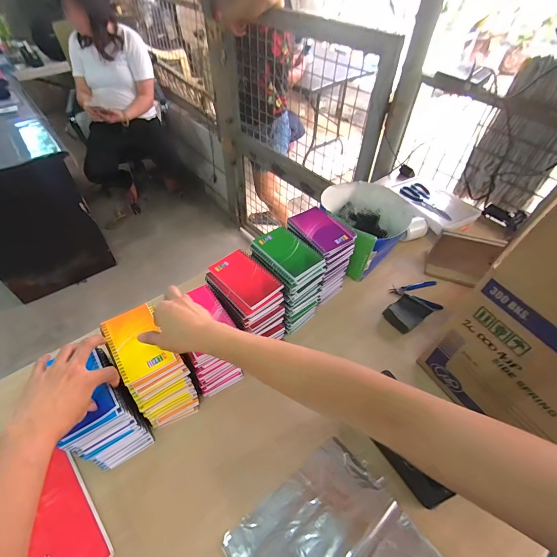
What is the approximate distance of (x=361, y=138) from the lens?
1.368 meters

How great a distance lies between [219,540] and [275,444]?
0.184m

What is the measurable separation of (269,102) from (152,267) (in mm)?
1402

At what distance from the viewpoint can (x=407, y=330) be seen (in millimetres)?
774

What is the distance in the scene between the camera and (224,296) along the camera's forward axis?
2.015 feet

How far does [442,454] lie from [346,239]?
0.509 m

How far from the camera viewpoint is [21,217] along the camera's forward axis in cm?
180.6

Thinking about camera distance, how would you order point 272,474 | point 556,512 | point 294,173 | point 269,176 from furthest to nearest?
point 269,176 > point 294,173 > point 272,474 > point 556,512

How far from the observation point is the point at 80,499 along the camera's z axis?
0.512 metres

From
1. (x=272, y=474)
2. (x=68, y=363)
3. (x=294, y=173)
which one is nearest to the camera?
(x=68, y=363)

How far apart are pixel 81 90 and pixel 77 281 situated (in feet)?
4.352

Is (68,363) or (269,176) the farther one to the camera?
(269,176)

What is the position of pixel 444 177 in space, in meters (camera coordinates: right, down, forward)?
(0.618, -0.376, 1.254)

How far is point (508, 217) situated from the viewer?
44.28 inches

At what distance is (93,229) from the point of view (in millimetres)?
2087

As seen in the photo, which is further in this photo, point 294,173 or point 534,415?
point 294,173

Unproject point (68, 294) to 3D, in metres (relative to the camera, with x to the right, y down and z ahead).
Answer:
(-1.504, 0.119, 2.158)

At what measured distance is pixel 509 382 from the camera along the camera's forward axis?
1.745 ft

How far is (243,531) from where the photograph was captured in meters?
0.501

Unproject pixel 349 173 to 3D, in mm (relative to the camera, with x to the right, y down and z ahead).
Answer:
(322, -477, 1507)

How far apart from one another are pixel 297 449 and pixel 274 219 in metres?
1.883

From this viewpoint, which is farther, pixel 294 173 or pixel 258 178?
pixel 258 178

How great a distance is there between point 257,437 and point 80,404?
0.366 metres
